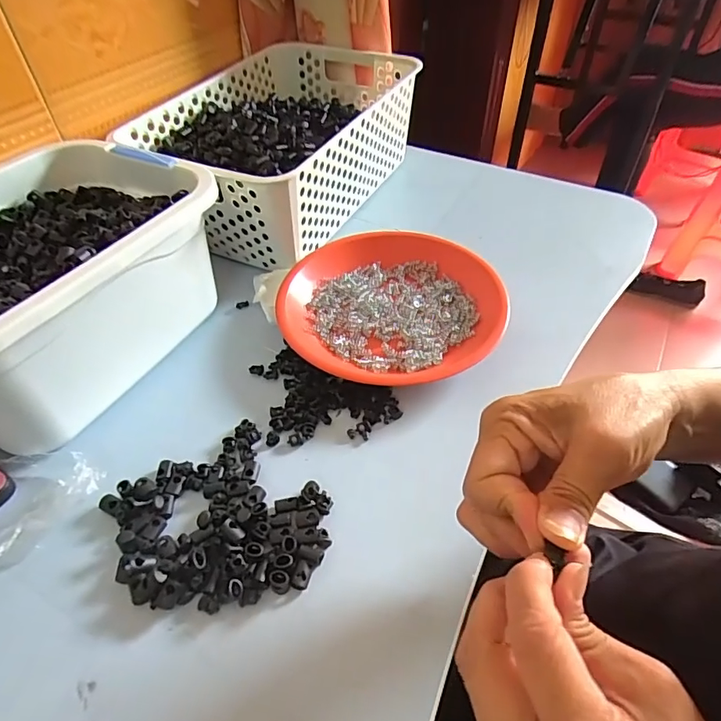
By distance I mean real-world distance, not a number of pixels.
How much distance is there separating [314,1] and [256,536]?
0.637 meters

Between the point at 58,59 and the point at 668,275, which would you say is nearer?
the point at 58,59

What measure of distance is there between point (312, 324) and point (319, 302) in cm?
3.0

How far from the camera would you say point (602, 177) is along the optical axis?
1.881 m

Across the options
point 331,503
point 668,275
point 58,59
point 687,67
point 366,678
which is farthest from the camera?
point 668,275

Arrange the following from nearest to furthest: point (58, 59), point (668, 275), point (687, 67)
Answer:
point (58, 59)
point (687, 67)
point (668, 275)

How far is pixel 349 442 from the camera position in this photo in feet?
1.173

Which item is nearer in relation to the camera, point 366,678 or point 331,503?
point 366,678

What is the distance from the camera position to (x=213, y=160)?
472 mm

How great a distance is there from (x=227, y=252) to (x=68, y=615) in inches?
13.29

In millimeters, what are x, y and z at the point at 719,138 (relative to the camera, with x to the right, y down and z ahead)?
(1214, -751, 1661)

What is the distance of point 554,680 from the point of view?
0.157 metres

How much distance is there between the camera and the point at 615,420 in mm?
222

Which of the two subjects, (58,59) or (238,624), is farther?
(58,59)

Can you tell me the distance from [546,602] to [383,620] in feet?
0.419

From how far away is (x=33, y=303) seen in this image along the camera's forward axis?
28.0 cm

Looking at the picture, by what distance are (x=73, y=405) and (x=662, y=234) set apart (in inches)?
68.41

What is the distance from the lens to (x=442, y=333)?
422 mm

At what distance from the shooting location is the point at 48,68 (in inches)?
16.49

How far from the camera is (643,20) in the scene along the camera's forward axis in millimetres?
1493

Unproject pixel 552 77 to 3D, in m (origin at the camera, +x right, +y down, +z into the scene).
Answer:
(0.531, -0.785, 1.357)

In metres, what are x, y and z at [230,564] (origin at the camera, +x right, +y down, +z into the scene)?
(-0.075, 0.118, 0.284)

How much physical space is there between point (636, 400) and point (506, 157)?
177.6 centimetres
